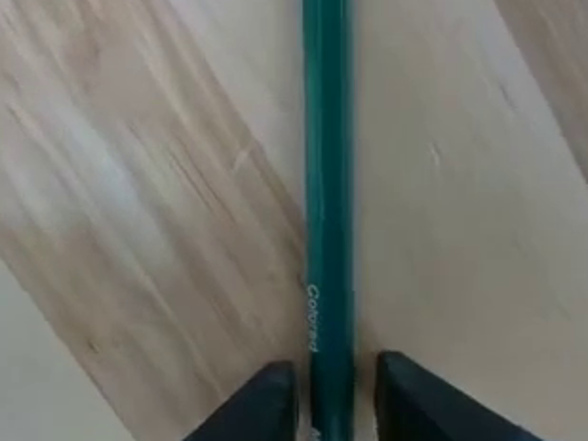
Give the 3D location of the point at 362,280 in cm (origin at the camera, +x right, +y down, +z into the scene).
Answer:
(1.0, 0.9, 9.2)

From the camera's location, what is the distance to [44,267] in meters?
0.089

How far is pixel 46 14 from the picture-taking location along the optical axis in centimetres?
8.4

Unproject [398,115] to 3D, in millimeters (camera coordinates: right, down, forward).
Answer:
(15, -15, 89)

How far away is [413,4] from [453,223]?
3.1cm

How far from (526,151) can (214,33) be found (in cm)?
4.7

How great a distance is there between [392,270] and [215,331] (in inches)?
1.10

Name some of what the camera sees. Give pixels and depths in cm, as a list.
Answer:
- dark green pencil [322,211]: 8.8 cm

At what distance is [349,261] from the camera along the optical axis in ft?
0.296

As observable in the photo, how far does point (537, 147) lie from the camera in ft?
0.298

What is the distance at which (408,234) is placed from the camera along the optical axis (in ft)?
0.300

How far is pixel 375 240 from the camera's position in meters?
0.091

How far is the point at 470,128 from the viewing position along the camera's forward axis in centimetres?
9.0

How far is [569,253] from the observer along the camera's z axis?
9.3 cm
